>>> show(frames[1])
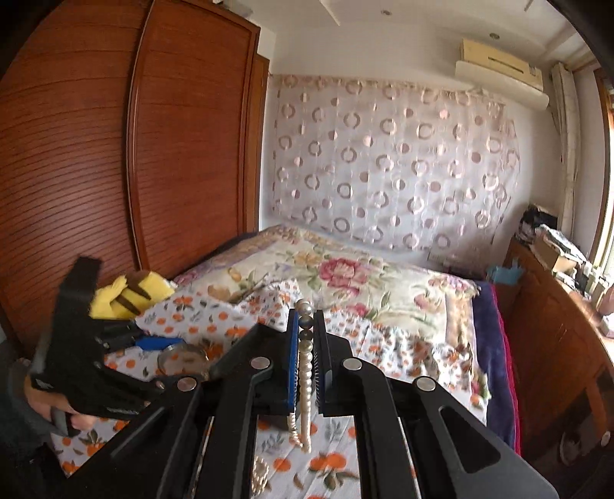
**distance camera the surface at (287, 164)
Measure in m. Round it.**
about 2.2 m

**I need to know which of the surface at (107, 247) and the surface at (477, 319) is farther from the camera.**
the surface at (477, 319)

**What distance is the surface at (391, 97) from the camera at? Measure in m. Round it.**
about 1.6 m

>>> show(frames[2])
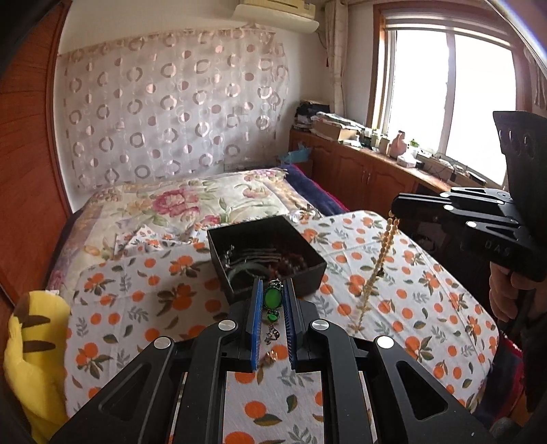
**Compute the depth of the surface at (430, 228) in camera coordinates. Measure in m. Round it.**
about 1.4 m

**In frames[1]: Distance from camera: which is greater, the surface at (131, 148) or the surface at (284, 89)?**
the surface at (284, 89)

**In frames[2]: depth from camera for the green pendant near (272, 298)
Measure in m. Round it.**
about 0.1 m

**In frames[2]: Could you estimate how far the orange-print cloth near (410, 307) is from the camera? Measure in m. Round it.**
about 0.3 m

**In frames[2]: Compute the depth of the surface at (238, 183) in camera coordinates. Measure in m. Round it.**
about 1.3 m

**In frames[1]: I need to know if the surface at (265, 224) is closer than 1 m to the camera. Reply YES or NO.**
NO

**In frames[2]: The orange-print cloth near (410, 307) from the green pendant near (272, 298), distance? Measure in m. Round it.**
about 0.3 m

